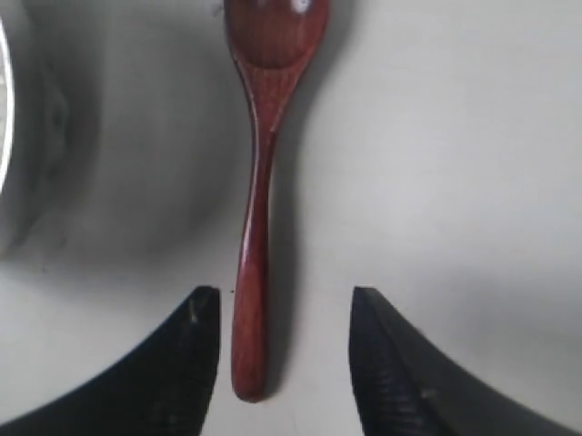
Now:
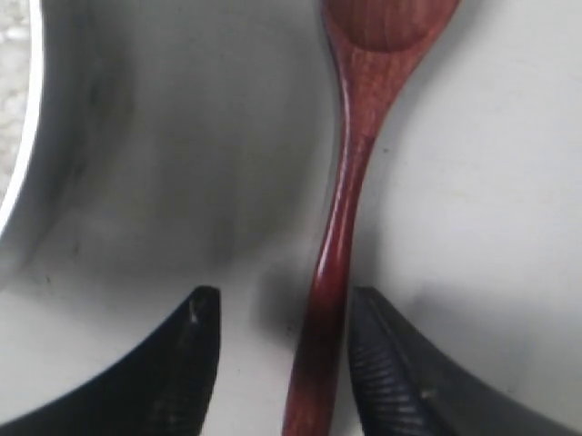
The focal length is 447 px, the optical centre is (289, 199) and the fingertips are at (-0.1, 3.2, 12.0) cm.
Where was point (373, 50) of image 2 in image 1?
[268, 68]
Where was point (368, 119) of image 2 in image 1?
[270, 119]
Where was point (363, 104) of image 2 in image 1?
[265, 109]
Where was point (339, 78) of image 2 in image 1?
[246, 90]
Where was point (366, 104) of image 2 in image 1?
[267, 108]
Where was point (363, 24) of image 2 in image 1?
[260, 49]
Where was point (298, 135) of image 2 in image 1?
[224, 137]
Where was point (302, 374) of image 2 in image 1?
[239, 324]
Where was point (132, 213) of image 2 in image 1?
[102, 210]
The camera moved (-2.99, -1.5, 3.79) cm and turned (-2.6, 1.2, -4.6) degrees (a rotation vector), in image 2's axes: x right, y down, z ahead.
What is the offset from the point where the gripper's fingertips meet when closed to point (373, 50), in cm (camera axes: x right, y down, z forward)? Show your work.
Same point in image 1: (268, 68)
Lens distortion: small
Without the rotation = (268, 68) rotated by (2.6, -1.2, 4.6) degrees = (270, 44)
Disparity in x = 270 - 373 = -103 px
Pixels from centre = 270 - 289 = -19 px
Depth = (focal length * move right - pixels from centre * move ahead) / disparity = (447 * (-2.99) - (-19) * 3.79) / (-103) = (-1336.53 - (-72.01)) / (-103) = -1264.52 / (-103) = 12.3 cm
Right of the camera = (x - centre x) * depth / focal length = (373 - 289) * 12.3 / 447 = 2.3 cm
Down from the camera = (y - centre y) * depth / focal length = (50 - 199) * 12.3 / 447 = -4.1 cm
Offset = (right, down, depth) - fingertips = (2.3, -4.1, 12.3) - (-0.1, 3.2, 12.0) = (2.4, -7.3, 0.3) cm
Would closing now pinch that exact spot? no
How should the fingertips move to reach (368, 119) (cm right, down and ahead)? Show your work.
Same point in image 1: (270, 119)
Lens distortion: small
Without the rotation = (270, 119) rotated by (2.6, -1.2, 4.6) degrees = (268, 96)
Disparity in x = 268 - 368 = -100 px
Pixels from centre = 268 - 289 = -21 px
Depth = (focal length * move right - pixels from centre * move ahead) / disparity = (447 * (-2.99) - (-21) * 3.79) / (-100) = (-1336.53 - (-79.59)) / (-100) = -1256.94 / (-100) = 12.6 cm
Right of the camera = (x - centre x) * depth / focal length = (368 - 289) * 12.6 / 447 = 2.2 cm
Down from the camera = (y - centre y) * depth / focal length = (119 - 199) * 12.6 / 447 = -2.3 cm
Offset = (right, down, depth) - fingertips = (2.2, -2.3, 12.6) - (-0.1, 3.2, 12.0) = (2.3, -5.5, 0.6) cm
Would closing now pinch that exact spot? no
